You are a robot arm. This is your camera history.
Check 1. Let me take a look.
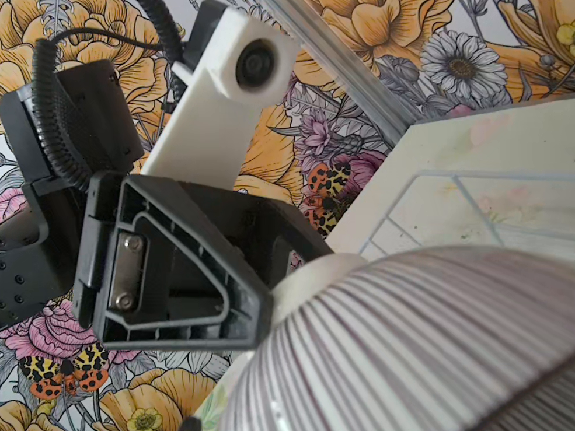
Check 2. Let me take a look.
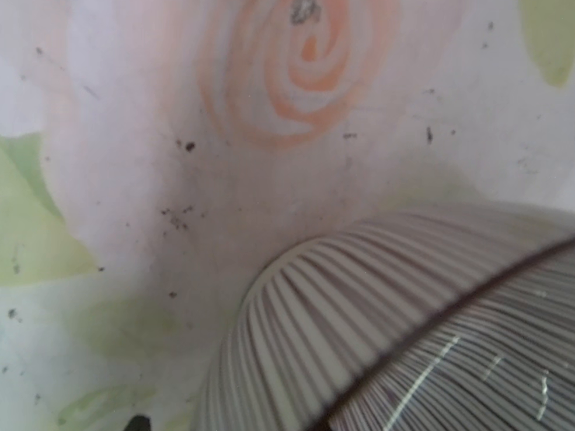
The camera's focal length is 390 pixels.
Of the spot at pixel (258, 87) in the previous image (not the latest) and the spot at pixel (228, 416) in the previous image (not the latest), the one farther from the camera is the spot at pixel (258, 87) in the previous image (not the latest).
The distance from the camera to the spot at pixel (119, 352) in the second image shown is 4.0 inches.
